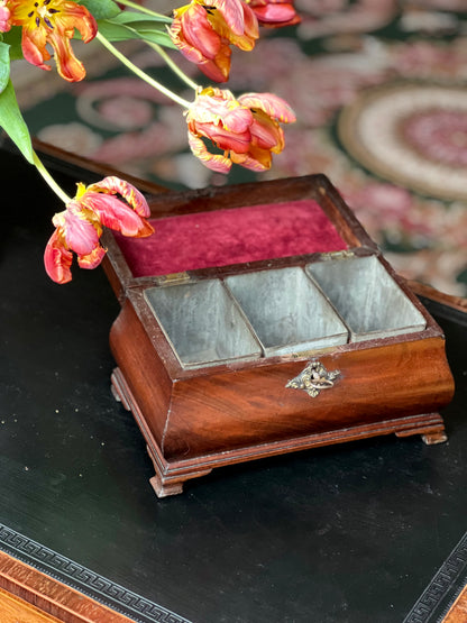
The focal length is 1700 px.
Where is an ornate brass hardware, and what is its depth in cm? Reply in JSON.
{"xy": [313, 378], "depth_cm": 128.4}
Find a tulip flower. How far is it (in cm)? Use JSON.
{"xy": [92, 223], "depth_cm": 115.1}
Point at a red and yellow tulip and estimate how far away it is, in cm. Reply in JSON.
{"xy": [237, 128], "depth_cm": 113.3}
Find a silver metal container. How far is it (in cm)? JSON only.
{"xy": [286, 311], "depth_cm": 139.0}
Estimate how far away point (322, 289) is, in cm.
140.6
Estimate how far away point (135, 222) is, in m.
1.147
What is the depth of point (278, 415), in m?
1.288
